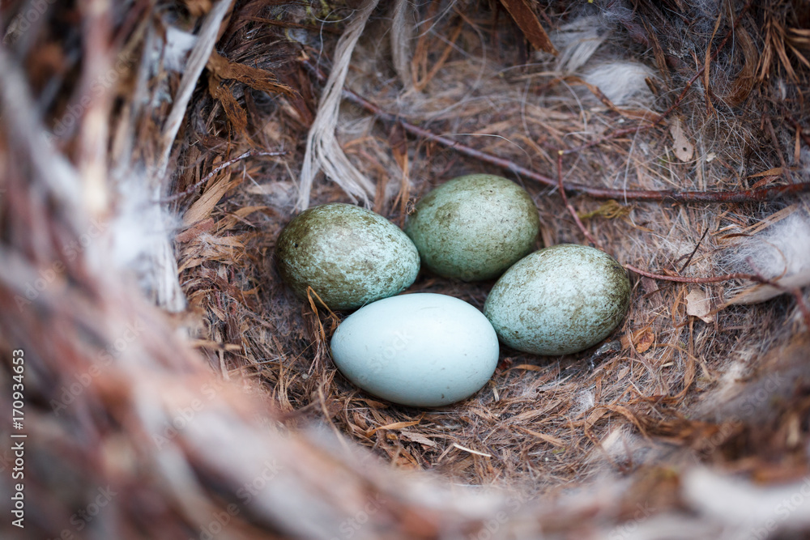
How far away does the olive green egg @ (x=558, y=300) sit from the point where this was shot? Answer in a sentence.
Answer:
The depth at the olive green egg @ (x=558, y=300) is 15.7 cm.
How far away does the twig @ (x=694, y=279) sit from the point where this was shot? Answer in a sentence.
Answer:
The depth at the twig @ (x=694, y=279) is 16.0 cm.
How far away does the thin branch @ (x=570, y=206) sit from the point where this was shot? Answer in a sentence.
Answer:
The depth at the thin branch @ (x=570, y=206) is 18.3 cm.
How far away does the point at (x=330, y=260) sit from the point where this was shot? Answer in a sentence.
Answer:
The depth at the point at (x=330, y=260) is 15.9 cm.
How far away does the point at (x=282, y=47) sit from the point where this was shot? Answer in a sentence.
Answer:
The depth at the point at (x=282, y=47) is 17.1 cm.
How far away does the point at (x=52, y=228) sit from the point where this was shot? Answer in a sentence.
Answer:
The depth at the point at (x=52, y=228) is 10.9 cm.
